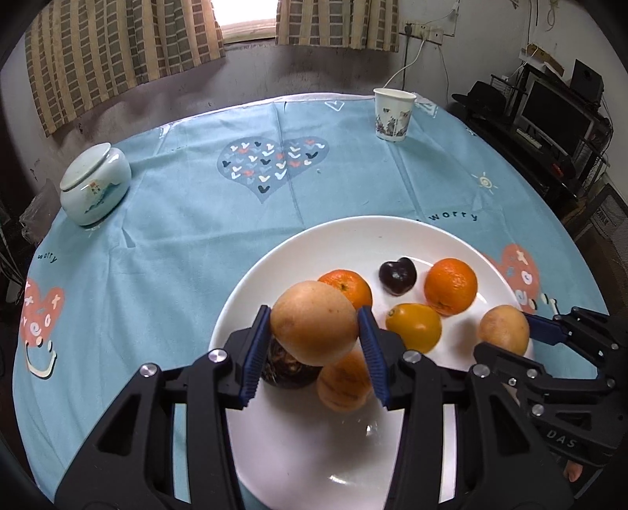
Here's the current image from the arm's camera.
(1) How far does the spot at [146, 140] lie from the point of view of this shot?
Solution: approximately 15.1 in
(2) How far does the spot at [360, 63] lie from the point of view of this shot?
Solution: approximately 30.8 in
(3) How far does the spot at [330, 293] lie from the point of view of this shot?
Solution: approximately 4.5 in
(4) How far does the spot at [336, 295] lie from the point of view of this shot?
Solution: approximately 4.6 in
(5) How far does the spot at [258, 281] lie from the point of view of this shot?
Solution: approximately 6.9 in
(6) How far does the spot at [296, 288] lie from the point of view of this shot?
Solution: approximately 4.6 in
